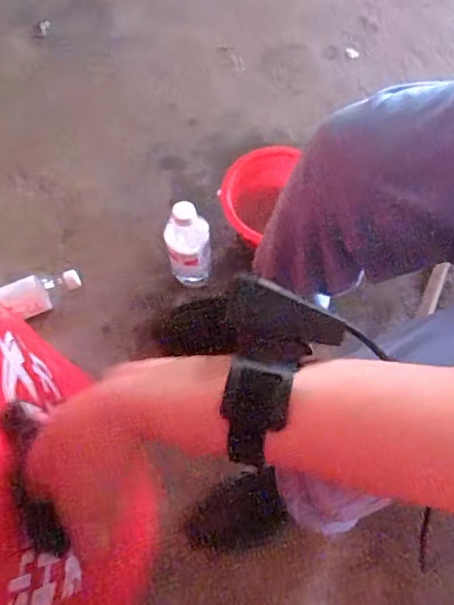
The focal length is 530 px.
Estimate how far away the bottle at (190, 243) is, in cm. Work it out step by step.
Opposite edges: (183, 200), (193, 287)
True size ≈ 14.0 cm
Apparent size = sqrt((193 - 183)^2 + (287 - 200)^2) = 88 px
Distance from the camera = focal length * true size / apparent size = 530 * 14.0 / 88 = 84.3 cm
